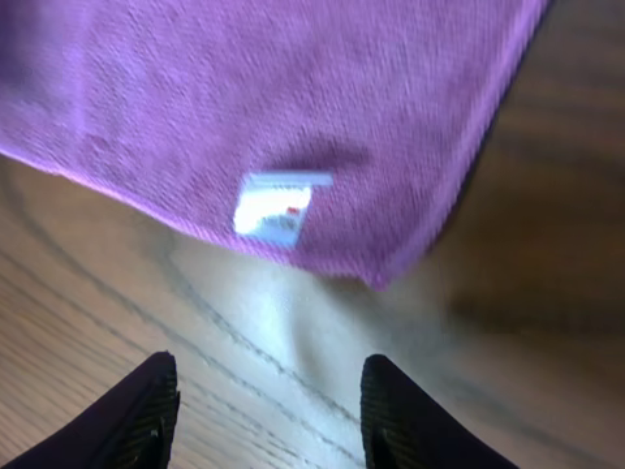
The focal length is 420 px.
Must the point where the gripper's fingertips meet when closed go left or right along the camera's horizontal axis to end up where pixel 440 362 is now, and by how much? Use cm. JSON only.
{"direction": "right", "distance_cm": 4.6}

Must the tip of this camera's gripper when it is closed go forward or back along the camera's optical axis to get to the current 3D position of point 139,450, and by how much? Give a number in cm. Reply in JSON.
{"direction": "back", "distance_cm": 2.4}

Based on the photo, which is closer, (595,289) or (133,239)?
(595,289)

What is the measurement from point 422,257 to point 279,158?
0.049 meters

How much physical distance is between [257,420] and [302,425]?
0.017 m

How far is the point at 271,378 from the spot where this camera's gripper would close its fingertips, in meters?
0.049

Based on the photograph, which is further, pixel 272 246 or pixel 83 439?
pixel 272 246

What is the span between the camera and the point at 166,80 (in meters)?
0.135

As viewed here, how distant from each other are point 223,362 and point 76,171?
0.088 meters

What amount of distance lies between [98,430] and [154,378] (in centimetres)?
1.8

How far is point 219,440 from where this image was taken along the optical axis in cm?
15.2

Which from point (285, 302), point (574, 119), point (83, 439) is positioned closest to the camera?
point (83, 439)

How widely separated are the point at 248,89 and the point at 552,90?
0.259ft

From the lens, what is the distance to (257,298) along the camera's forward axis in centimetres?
14.0

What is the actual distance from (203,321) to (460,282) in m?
0.086

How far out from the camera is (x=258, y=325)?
0.141m

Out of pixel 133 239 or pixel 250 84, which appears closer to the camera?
pixel 250 84

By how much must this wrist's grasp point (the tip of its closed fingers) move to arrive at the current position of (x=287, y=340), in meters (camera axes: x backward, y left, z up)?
(-0.044, -0.002, 0.000)

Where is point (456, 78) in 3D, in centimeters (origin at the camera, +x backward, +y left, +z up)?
(-11.0, -3.6, 3.9)

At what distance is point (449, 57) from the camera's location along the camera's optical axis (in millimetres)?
109

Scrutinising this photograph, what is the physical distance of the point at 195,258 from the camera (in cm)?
14.7

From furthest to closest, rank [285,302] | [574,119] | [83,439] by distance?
1. [285,302]
2. [574,119]
3. [83,439]

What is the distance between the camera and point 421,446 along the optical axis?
0.063m

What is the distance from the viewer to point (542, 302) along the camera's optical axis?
0.370ft

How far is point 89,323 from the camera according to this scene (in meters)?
0.169

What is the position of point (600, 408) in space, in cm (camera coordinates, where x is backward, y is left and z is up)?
(-11.1, -7.0, -4.3)

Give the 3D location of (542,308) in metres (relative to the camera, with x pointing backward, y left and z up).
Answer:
(-0.113, -0.058, -0.019)
